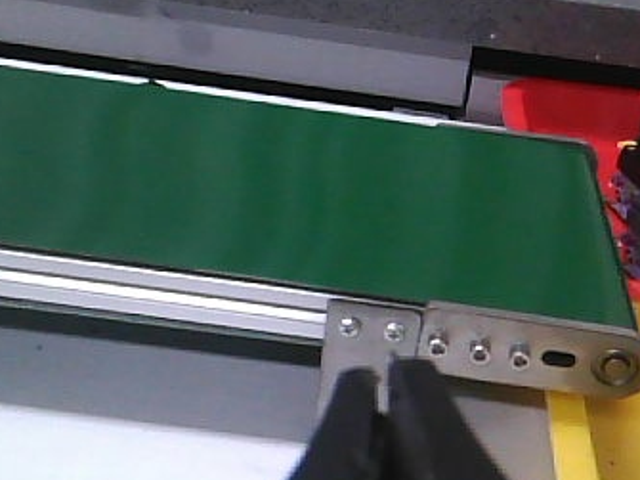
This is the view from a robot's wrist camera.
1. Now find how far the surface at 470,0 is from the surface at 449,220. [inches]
10.0 in
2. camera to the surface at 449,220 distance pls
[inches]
14.9 in
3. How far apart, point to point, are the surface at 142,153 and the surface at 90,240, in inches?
2.8 in
